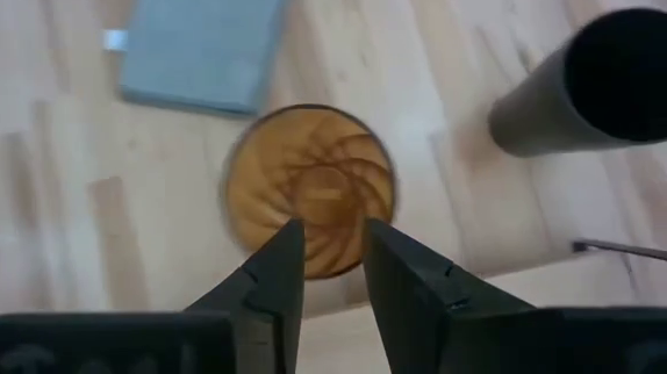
(1) left or right for the black cup
Reply in plain English.
Solution: That's right.
(2) In a straight line, how far is the grey-blue cloth near (206, 24) from the fingertips? I need it in inches. Reply in plain English.
Solution: The grey-blue cloth near (206, 24) is 12.3 inches away.
(3) Going 13 inches along the direction the fingers point: short of the black cup still?
Solution: no
